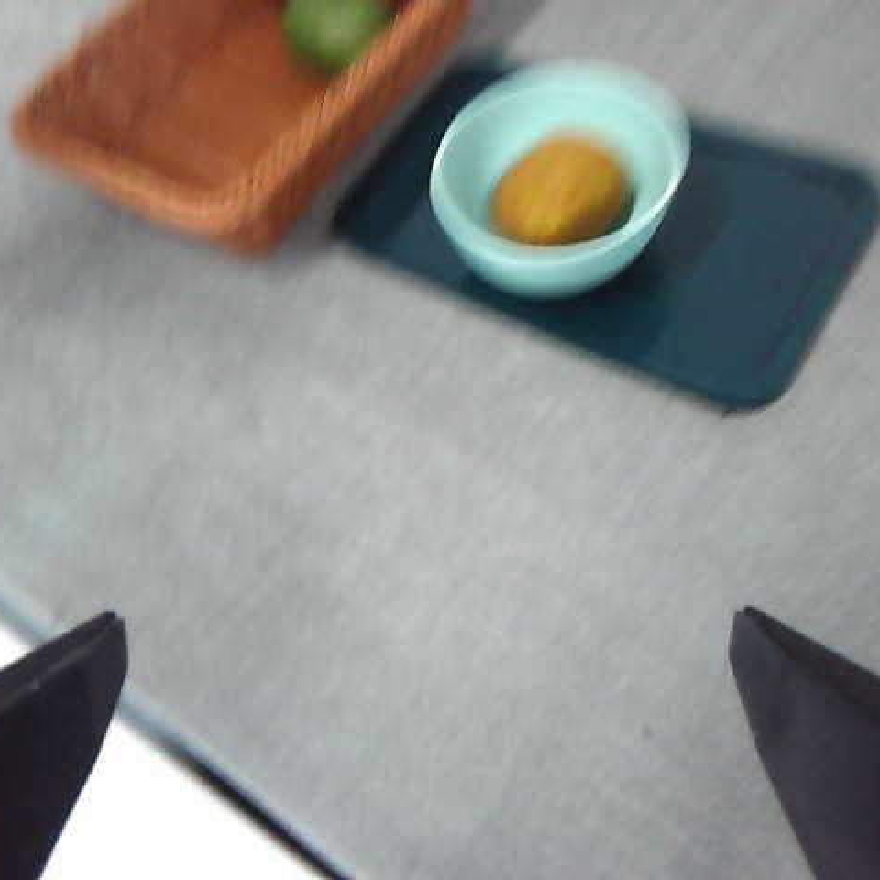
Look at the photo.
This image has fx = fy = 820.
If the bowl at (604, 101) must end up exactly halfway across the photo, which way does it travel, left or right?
Left.
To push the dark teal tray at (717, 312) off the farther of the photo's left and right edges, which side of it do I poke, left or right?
Right.
